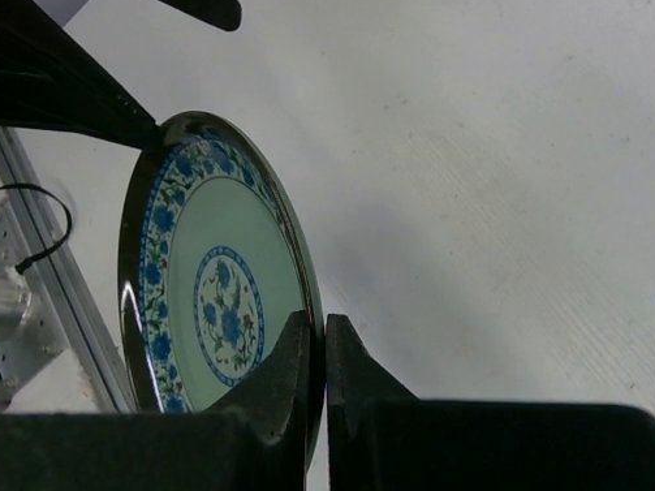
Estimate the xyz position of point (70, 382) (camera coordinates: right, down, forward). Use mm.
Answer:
(-246, 131, 485)

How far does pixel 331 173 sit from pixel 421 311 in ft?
0.449

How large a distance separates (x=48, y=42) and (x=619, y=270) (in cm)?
34.5

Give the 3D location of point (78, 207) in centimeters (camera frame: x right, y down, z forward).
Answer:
(-26.0, -3.9, 52.9)

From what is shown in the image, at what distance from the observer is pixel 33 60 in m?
0.154

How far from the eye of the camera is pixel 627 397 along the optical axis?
325mm

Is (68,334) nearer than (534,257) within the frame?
No

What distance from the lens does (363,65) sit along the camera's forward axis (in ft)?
1.437

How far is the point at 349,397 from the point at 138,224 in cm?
17.3

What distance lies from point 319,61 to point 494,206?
0.203m

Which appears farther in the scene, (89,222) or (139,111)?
(89,222)

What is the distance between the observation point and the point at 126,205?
230 mm

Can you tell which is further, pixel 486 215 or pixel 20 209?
pixel 20 209

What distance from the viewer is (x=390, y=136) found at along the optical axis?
41.7cm

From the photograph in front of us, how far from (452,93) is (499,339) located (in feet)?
0.633

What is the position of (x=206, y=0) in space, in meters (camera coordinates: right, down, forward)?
(-0.050, -0.101, 0.209)

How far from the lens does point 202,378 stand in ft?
0.708

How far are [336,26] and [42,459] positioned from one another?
0.472m

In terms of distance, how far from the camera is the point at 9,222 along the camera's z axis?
1.785 feet

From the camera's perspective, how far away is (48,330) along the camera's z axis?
19.74 inches

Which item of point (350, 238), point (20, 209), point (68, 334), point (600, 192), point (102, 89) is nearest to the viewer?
point (102, 89)

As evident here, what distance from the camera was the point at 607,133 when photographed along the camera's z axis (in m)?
0.358

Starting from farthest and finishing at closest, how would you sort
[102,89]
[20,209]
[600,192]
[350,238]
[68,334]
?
1. [20,209]
2. [68,334]
3. [350,238]
4. [600,192]
5. [102,89]
